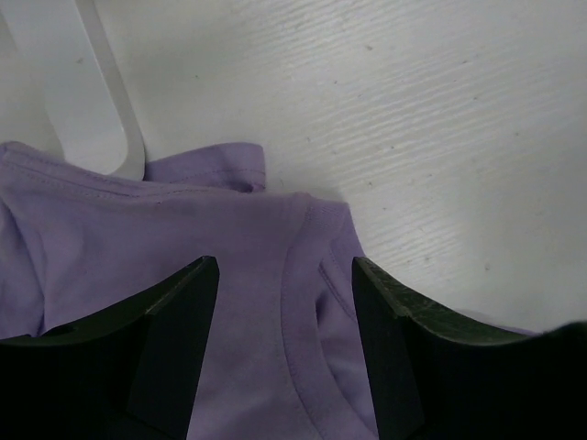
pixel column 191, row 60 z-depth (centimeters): 16.4
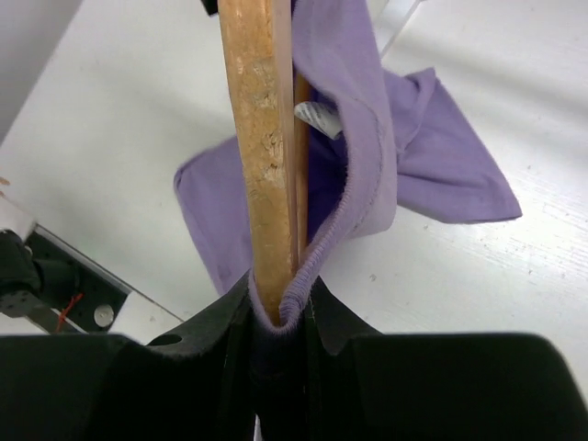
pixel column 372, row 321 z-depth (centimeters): 40.9
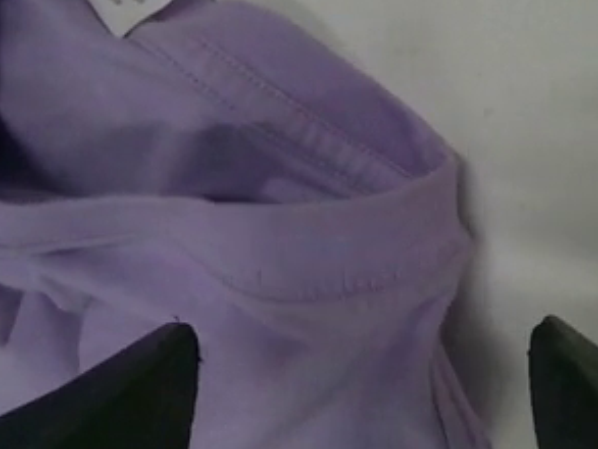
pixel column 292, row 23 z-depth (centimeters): 20.0
